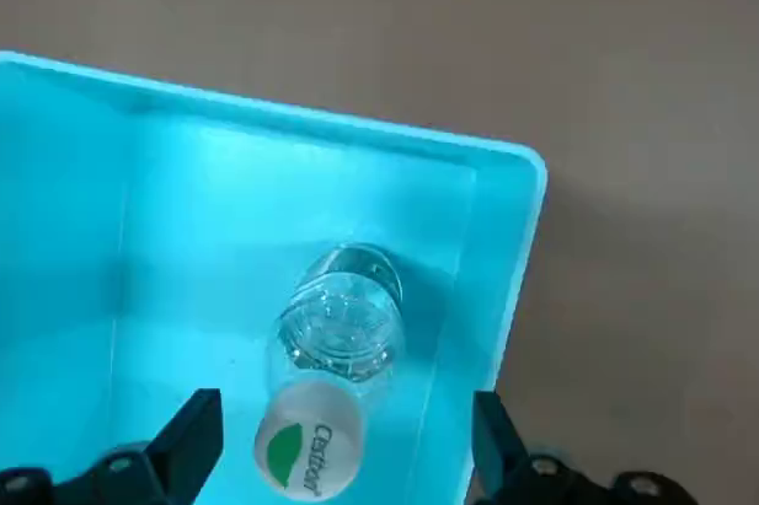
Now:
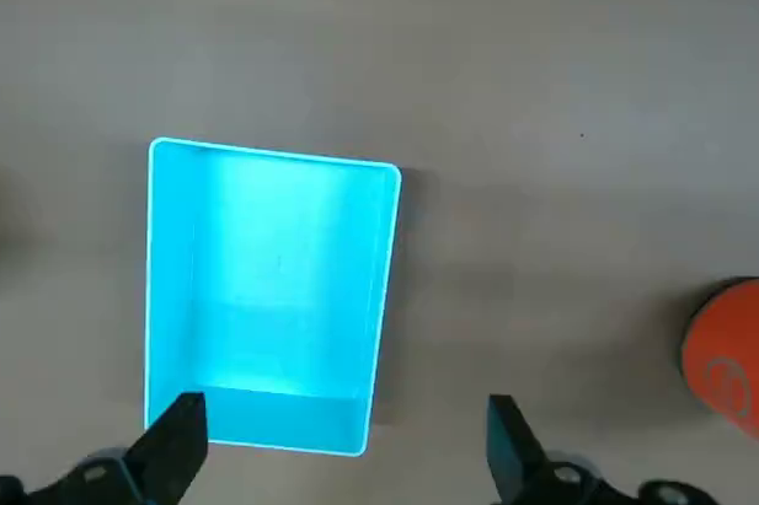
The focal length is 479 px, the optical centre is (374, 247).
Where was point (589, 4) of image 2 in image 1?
out of view
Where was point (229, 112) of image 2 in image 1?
[194, 38]
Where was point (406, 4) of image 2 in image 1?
out of view
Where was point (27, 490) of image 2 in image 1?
on the gripper
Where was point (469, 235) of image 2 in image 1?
[622, 299]
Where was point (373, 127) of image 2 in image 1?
[463, 83]
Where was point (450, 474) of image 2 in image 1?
out of view
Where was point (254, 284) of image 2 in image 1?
[220, 357]
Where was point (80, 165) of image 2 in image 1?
out of view
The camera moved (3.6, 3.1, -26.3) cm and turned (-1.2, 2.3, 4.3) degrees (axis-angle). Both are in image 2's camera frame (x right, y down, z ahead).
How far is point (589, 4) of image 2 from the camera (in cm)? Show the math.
Match in image 1: out of view, so can't triangulate
Depth ≈ 52.5 cm
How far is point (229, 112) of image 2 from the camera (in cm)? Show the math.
Match in image 1: (194, 38)
Lens distortion: small
With the camera's turn undone = (194, 38) rotated by (1.2, -2.3, -4.3) degrees = (154, 38)
Parallax in x = 154 − 229 = -75 px
Pixels from centre = 154 − 374 = -220 px
Depth = (focal length × move right − pixels from centre × move ahead) ÷ parallax = (479 × 3.6 − (-220) × (-26.3)) ÷ (-75) = (1724.4 − 5786) ÷ (-75) = -4061.6 ÷ (-75) = 54.2 cm
